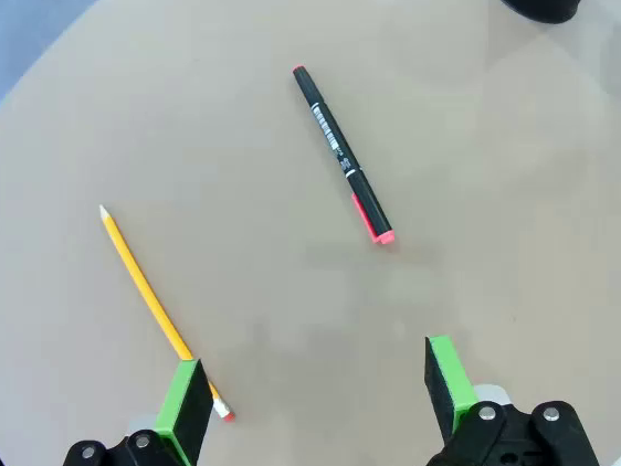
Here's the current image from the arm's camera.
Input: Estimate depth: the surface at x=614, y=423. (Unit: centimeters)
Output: Approximately 20.2 centimeters.
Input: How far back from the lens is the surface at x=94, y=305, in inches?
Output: It's about 10.8 inches away.
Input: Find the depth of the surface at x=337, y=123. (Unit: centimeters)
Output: Approximately 26.2 centimeters.
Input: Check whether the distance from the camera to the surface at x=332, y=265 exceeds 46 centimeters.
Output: No.
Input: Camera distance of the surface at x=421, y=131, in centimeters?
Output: Maybe 25.1 centimeters.
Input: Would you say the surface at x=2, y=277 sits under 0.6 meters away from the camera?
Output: Yes.
